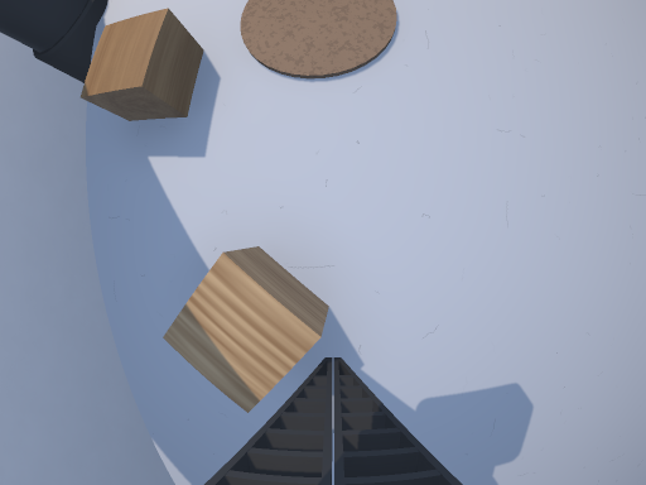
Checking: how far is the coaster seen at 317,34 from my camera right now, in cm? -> 14.9 centimetres
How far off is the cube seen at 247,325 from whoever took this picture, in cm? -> 11.2 centimetres
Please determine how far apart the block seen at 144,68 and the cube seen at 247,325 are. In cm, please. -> 12.7 centimetres
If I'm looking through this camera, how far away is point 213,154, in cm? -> 16.0 centimetres
